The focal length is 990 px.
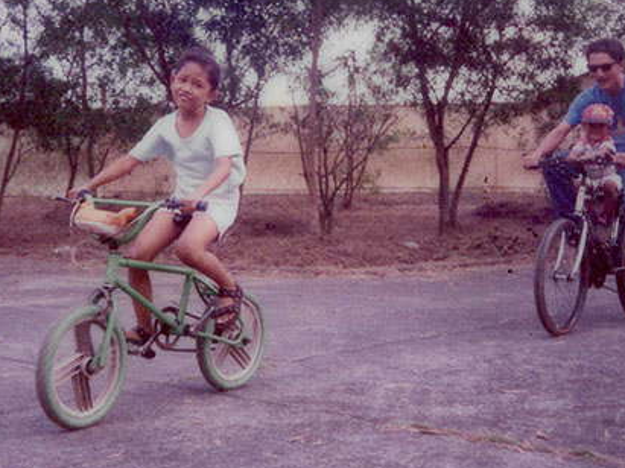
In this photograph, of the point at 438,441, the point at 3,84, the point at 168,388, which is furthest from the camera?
the point at 3,84

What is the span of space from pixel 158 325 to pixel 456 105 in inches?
454

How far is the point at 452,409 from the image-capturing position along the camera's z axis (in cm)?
452

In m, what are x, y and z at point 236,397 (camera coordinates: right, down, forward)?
(-0.37, 0.80, 4.87)

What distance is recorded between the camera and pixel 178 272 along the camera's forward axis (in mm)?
4648

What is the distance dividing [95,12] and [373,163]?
16212mm

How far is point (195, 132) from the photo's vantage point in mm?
4774

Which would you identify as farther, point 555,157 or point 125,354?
point 555,157

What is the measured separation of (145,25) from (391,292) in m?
6.09

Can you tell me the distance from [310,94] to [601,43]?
663cm

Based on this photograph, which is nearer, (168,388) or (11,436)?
(11,436)

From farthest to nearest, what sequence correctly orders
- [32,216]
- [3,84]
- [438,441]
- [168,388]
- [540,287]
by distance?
[32,216] > [3,84] > [540,287] > [168,388] > [438,441]

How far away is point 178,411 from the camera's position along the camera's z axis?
4.54 metres

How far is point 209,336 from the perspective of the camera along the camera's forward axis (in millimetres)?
4798

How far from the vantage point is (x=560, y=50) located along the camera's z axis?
48.4 feet

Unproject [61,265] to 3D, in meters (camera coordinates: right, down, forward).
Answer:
(-3.19, 0.40, 12.48)

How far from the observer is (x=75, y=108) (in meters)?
16.3

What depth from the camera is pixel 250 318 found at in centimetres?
527

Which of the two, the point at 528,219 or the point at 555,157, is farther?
the point at 528,219

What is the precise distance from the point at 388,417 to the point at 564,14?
11.2m

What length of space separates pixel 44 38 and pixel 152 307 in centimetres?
1167

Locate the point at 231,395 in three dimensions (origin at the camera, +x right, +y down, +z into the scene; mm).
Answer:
(-399, 800, 4907)

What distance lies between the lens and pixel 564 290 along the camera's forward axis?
6614mm
